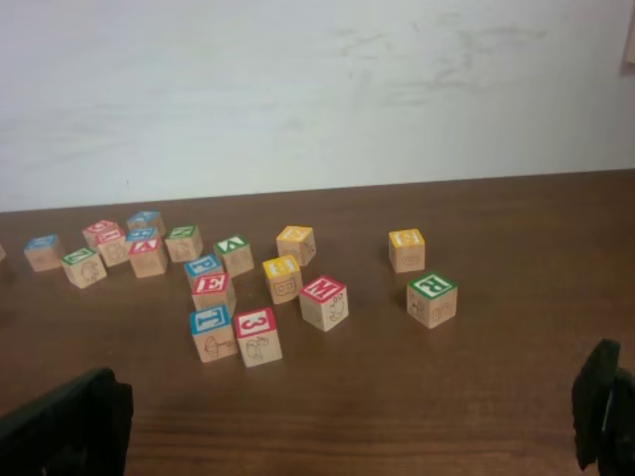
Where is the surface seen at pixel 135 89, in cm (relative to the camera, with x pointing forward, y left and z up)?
(58.1, 24.4, 20.0)

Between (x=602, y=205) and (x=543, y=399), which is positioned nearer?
(x=543, y=399)

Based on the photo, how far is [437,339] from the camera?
342mm

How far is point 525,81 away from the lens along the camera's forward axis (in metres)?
0.531

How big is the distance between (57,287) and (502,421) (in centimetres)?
45.6

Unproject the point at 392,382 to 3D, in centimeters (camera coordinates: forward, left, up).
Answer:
(30.9, -5.4, -10.5)

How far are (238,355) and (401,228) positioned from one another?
249mm

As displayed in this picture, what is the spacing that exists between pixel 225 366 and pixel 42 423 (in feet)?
0.935

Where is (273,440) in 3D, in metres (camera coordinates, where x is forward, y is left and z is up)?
(0.279, 0.029, -0.132)

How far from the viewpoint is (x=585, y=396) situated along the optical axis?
8.7cm

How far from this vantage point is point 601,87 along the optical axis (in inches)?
20.72

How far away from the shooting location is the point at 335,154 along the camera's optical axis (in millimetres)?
603

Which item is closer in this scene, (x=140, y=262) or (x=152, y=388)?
(x=152, y=388)

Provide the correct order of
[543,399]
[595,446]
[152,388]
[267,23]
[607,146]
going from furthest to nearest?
1. [607,146]
2. [267,23]
3. [152,388]
4. [543,399]
5. [595,446]

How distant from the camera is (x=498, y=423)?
0.886ft

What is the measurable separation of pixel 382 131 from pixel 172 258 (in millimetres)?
317

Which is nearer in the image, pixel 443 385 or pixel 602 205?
pixel 443 385

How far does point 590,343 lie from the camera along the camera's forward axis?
0.319m

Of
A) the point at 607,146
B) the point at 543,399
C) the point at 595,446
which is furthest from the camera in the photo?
the point at 607,146

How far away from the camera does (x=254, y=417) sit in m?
0.297

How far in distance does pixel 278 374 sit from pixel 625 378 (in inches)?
10.89

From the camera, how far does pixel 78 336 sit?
396 mm

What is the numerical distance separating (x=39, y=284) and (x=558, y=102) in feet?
2.181
